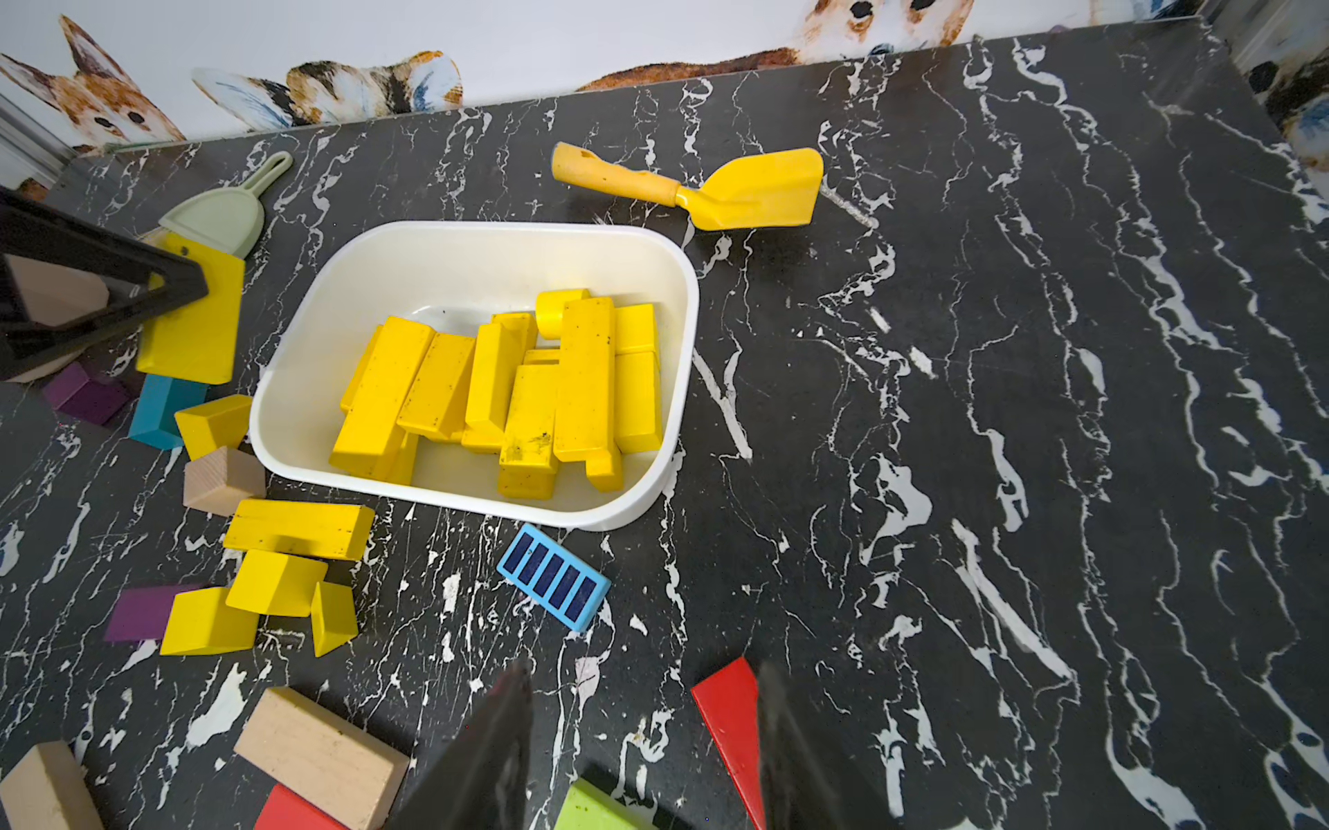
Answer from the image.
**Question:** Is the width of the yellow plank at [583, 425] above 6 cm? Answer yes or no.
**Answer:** no

